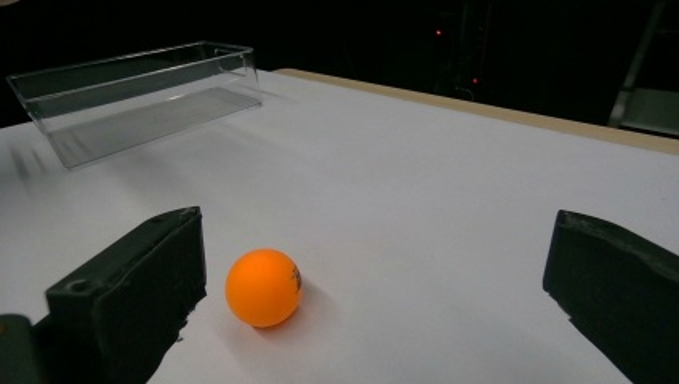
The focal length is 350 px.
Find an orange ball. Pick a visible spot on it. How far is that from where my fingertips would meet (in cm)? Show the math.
Where the fingertips would meet: at (366, 212), depth ≈ 11.2 cm
Orange ball: at (263, 290), depth ≈ 16.8 cm
Forward = object depth − fingertip depth = 16.8 − 11.2 = 5.6 cm
Right of the fingertips ≈ -4.5 cm
Down from the fingertips ≈ 4.1 cm
Distance = √(forward² + right² + down²) = √(5.6² + (-4.5)² + 4.1²) = 8.3 cm
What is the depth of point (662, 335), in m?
0.063
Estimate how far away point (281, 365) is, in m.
0.170
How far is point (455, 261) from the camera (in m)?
0.219
